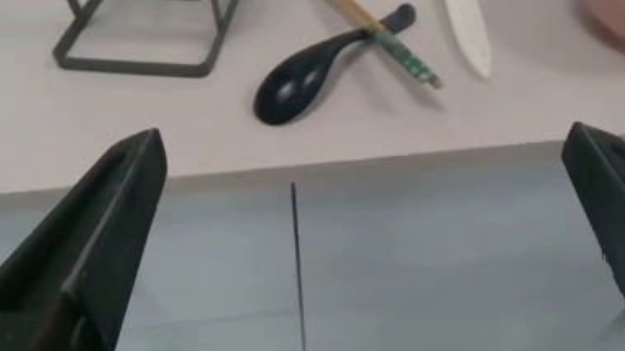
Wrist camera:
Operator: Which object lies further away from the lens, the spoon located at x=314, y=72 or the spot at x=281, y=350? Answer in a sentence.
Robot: Between the spoon located at x=314, y=72 and the spot at x=281, y=350, the one lying at greater depth is the spot at x=281, y=350.
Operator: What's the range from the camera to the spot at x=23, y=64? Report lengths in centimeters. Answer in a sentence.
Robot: Along the camera's viewing axis, the spot at x=23, y=64 is 40.4 cm out.
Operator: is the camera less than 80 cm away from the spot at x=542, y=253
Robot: Yes
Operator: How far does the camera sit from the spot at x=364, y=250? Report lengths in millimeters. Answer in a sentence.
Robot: In camera coordinates, the spot at x=364, y=250 has a depth of 458 mm.
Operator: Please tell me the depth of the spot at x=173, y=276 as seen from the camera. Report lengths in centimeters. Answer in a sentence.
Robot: In this image, the depth of the spot at x=173, y=276 is roughly 45.2 cm.
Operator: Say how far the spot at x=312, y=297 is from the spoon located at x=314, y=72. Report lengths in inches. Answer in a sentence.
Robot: The actual distance between the spot at x=312, y=297 and the spoon located at x=314, y=72 is close to 9.8 in.
